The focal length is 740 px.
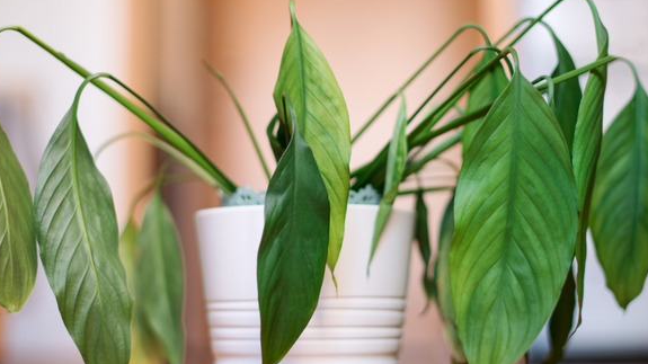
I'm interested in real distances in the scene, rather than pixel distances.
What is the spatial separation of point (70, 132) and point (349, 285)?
0.25 metres

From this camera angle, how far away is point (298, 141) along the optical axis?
1.65 feet

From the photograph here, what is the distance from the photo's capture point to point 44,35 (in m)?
2.35

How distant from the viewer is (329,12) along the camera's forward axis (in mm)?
3359

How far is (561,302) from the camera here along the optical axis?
2.07ft

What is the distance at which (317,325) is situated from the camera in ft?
1.98

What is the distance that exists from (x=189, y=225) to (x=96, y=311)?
234 centimetres

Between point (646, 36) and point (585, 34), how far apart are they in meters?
0.20

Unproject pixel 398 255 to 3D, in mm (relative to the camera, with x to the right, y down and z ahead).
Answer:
(64, 63, 642)

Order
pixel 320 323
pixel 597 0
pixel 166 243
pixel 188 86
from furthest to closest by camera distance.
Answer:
pixel 188 86
pixel 597 0
pixel 166 243
pixel 320 323

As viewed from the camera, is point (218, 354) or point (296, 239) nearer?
point (296, 239)

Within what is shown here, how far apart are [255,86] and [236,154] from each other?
1.05ft

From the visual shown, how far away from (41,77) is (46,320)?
774 mm

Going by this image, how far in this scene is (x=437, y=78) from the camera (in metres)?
3.27

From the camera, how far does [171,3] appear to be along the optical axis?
2.77m

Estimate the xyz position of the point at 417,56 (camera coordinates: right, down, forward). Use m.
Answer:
(0.42, -0.56, 3.36)

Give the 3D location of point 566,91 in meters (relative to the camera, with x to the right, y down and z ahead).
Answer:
(0.20, -0.08, 0.63)

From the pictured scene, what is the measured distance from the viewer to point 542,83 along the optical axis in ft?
2.12

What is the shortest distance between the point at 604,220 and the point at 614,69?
1.64m

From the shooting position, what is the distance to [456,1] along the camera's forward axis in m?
3.38

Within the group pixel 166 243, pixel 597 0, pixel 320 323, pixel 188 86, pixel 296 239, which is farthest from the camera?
pixel 188 86

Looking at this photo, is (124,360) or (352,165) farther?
(352,165)

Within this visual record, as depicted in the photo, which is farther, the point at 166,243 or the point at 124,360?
the point at 166,243
